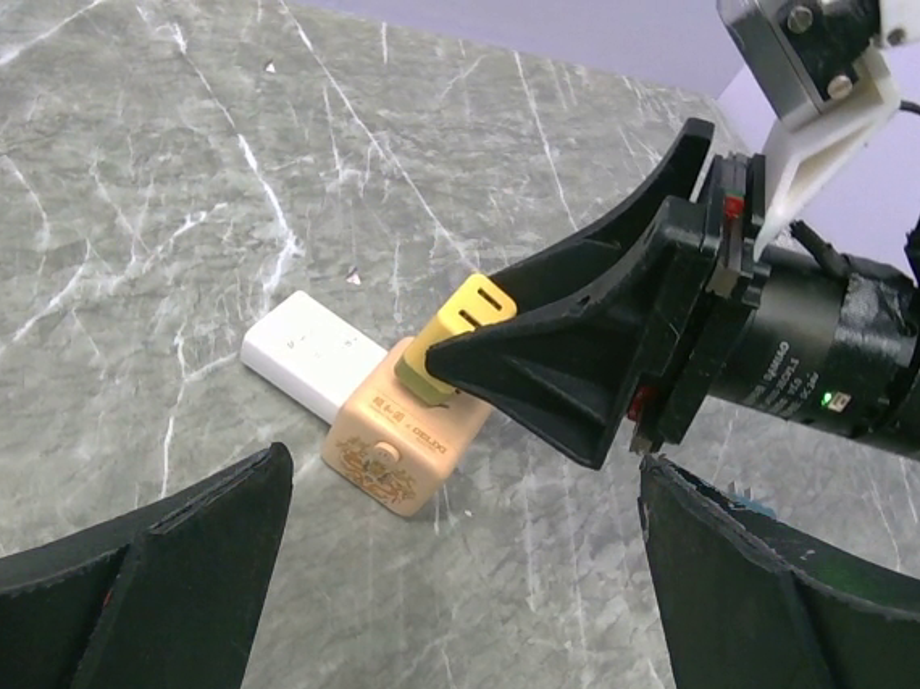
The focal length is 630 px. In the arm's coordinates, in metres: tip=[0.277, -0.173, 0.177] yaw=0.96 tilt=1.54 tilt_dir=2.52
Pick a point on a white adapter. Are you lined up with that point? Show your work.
White adapter: at (302, 347)
Spot straight below the gripper: (303, 644)
Error right in the picture ~ -0.033 m
Error up in the picture ~ 0.131 m
Picture right, in the arm's axes = (cos(yaw), sin(yaw)) = (cos(0.96), sin(0.96)) = (0.574, 0.819)
Picture up, in the arm's axes = (-sin(yaw), cos(yaw)) = (-0.819, 0.574)
Move = error right * picture right + error up * picture up = -0.033 * (0.574, 0.819) + 0.131 * (-0.819, 0.574) = (-0.126, 0.048) m
Goal = tip + move = (0.277, -0.173) + (-0.126, 0.048) = (0.151, -0.125) m
Length of the move = sqrt((-0.126)**2 + 0.048**2) = 0.135 m
Lined up (within 0.02 m)? 0.135 >= 0.02, so no
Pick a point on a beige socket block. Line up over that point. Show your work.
Beige socket block: at (396, 444)
Spot straight below the gripper: (303, 644)
Error right in the picture ~ 0.014 m
Error up in the picture ~ 0.073 m
Picture right, in the arm's axes = (cos(yaw), sin(yaw)) = (cos(0.96), sin(0.96)) = (0.574, 0.819)
Picture up, in the arm's axes = (-sin(yaw), cos(yaw)) = (-0.819, 0.574)
Move = error right * picture right + error up * picture up = 0.014 * (0.574, 0.819) + 0.073 * (-0.819, 0.574) = (-0.052, 0.053) m
Goal = tip + move = (0.277, -0.173) + (-0.052, 0.053) = (0.225, -0.120) m
Length of the move = sqrt((-0.052)**2 + 0.053**2) = 0.074 m
Lined up already (within 0.02 m)? 0.074 >= 0.02, so no
